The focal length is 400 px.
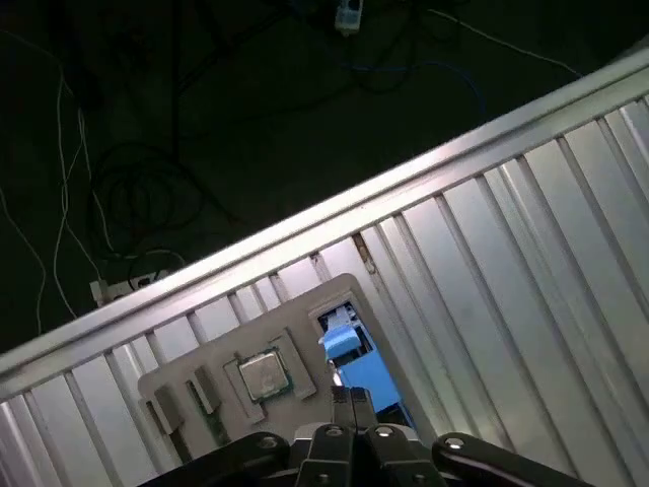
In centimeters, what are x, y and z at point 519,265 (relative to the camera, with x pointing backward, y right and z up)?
(-34.8, 17.0, -1.4)

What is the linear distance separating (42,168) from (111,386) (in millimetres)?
1170

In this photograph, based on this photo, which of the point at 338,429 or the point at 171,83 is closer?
the point at 338,429

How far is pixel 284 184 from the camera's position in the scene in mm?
1195

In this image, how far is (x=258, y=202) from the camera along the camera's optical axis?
1.194 meters

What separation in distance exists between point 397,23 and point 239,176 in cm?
66.4

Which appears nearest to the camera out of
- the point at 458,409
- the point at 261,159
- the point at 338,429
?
the point at 338,429

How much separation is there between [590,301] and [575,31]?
124.2 cm

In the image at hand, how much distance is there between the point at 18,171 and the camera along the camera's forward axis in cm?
122.4

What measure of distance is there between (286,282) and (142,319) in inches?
5.11

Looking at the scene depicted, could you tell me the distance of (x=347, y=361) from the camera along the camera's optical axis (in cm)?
18.9

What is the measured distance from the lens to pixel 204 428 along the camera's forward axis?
33.4 centimetres

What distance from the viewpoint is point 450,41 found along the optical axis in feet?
3.968

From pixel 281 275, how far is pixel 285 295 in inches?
0.70

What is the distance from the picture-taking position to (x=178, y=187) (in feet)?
3.943

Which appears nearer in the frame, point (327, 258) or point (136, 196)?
point (327, 258)

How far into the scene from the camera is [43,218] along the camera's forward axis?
3.984 ft

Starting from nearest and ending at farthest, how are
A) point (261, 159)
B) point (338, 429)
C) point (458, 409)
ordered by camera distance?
point (338, 429) < point (458, 409) < point (261, 159)

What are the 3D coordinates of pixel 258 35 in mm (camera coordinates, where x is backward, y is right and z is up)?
(-1206, -201, 647)

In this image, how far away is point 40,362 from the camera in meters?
0.346

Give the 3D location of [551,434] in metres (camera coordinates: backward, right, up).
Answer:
(-0.341, 0.195, -0.160)

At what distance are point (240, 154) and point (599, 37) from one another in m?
1.152
